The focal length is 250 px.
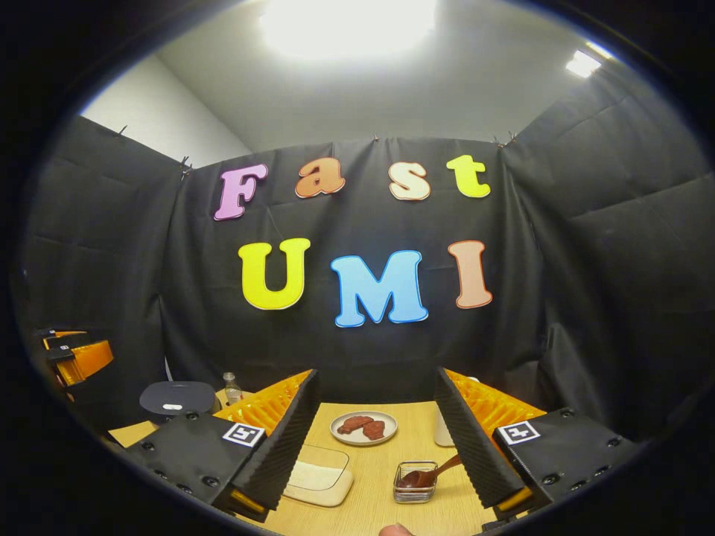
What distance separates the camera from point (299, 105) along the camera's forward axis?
86.21 inches

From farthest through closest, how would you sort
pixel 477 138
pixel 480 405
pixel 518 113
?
pixel 518 113
pixel 477 138
pixel 480 405

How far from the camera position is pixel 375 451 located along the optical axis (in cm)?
44.5

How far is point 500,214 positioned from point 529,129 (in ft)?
1.873

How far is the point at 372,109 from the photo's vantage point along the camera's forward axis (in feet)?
7.339

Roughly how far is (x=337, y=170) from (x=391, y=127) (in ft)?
7.119

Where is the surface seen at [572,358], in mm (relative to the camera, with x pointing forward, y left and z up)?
(559, -803, -389)

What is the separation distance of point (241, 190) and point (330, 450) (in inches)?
51.37

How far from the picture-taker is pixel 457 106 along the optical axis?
6.406 feet

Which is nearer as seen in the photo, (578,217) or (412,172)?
(578,217)

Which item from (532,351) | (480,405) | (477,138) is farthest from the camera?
(477,138)

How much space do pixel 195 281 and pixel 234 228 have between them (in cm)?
35.4

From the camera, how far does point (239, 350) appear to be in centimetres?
90.2

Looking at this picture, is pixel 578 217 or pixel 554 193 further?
pixel 554 193

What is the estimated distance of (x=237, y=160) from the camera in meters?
1.176

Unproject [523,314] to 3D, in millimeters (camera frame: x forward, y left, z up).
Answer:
(817, -701, -223)

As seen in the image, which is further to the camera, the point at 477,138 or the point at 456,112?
the point at 456,112

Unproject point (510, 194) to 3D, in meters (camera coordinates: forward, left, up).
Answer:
(0.957, -0.749, 0.422)

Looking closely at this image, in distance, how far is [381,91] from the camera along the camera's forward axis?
75.93 inches

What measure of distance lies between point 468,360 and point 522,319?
0.309m

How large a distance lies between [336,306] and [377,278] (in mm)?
209

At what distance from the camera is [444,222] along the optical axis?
3.218 ft

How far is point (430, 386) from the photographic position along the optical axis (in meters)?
0.835
